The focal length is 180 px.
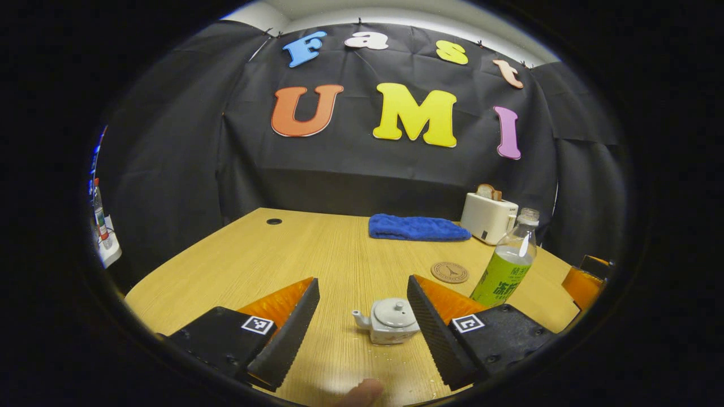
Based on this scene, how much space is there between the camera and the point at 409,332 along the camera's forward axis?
12.1 centimetres

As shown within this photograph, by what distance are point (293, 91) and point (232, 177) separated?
1.607 feet

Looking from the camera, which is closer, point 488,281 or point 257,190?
point 488,281

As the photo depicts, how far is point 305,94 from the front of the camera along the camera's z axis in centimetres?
57.7

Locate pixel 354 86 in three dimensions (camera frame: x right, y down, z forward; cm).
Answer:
(-1.9, -54.6, 57.0)

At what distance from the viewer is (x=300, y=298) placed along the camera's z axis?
0.336 ft

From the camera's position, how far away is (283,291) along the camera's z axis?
10.7cm

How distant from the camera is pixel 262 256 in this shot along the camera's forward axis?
1.095 ft

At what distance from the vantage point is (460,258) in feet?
1.255

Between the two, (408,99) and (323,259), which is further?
(408,99)

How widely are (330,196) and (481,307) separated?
0.611 metres

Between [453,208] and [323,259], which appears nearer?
[323,259]

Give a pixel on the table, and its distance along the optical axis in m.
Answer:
(317, 254), 0.377 m

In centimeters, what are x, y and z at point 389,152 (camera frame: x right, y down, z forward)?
(10.5, -22.2, 60.8)

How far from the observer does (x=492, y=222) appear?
17.25 inches

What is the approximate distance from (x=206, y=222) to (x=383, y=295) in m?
0.746

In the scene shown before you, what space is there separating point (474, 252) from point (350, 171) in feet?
1.618

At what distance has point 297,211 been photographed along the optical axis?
2.189 feet
